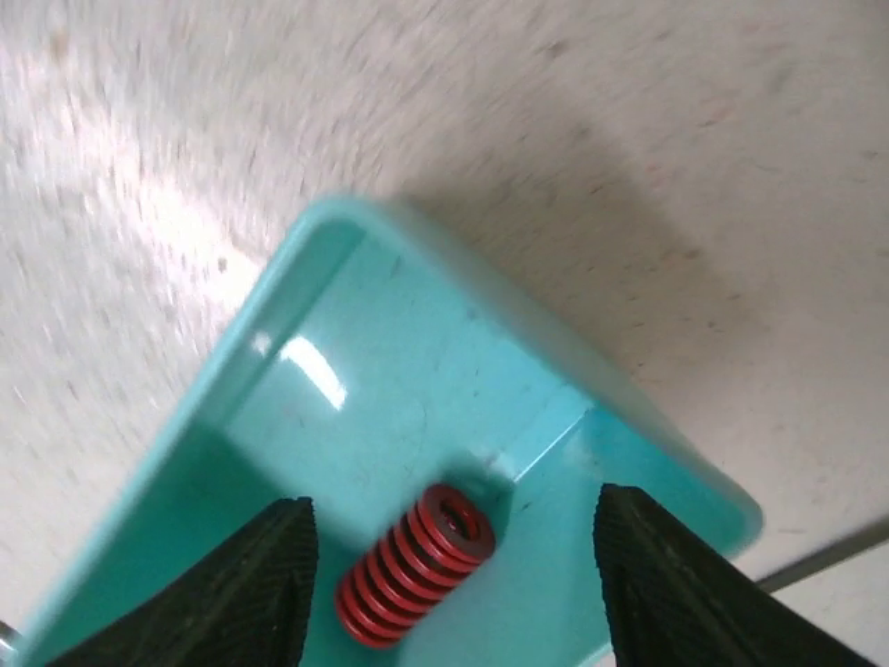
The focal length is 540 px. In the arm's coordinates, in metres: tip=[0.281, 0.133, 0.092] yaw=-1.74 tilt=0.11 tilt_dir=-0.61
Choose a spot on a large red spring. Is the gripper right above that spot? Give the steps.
Large red spring: pixel (442, 538)
Spot straight below the gripper: (437, 349)
Offset right in the image: about 0.000 m
Offset up in the image: about -0.051 m
Image right, in the arm's axes = (cos(yaw), sin(yaw)) = (cos(-1.74), sin(-1.74)) = (-0.168, -0.986)
Image up, in the arm's axes = (-sin(yaw), cos(yaw)) = (0.986, -0.168)
Move = offset right * image right + offset up * image up = 0.000 * (-0.168, -0.986) + (-0.051) * (0.986, -0.168) = (-0.050, 0.009) m
New position = tip + move = (0.281, 0.133) + (-0.050, 0.009) = (0.231, 0.142) m
Length of the move = sqrt((-0.050)^2 + 0.009^2) = 0.051 m
Lined up (within 0.02 m)? 0.051 >= 0.02, so no
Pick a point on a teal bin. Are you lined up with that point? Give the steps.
Teal bin: pixel (381, 368)
Spot straight below the gripper: (437, 349)
Offset right in the image: about -0.018 m
Offset up in the image: about -0.006 m
Image right, in the arm's axes = (cos(yaw), sin(yaw)) = (cos(-1.74), sin(-1.74)) = (-0.168, -0.986)
Image up, in the arm's axes = (-sin(yaw), cos(yaw)) = (0.986, -0.168)
Move = offset right * image right + offset up * image up = -0.018 * (-0.168, -0.986) + (-0.006) * (0.986, -0.168) = (-0.003, 0.019) m
New position = tip + move = (0.281, 0.133) + (-0.003, 0.019) = (0.278, 0.152) m
Length of the move = sqrt((-0.003)^2 + 0.019^2) = 0.019 m
Lined up (within 0.02 m)? 0.019 < 0.02, so yes
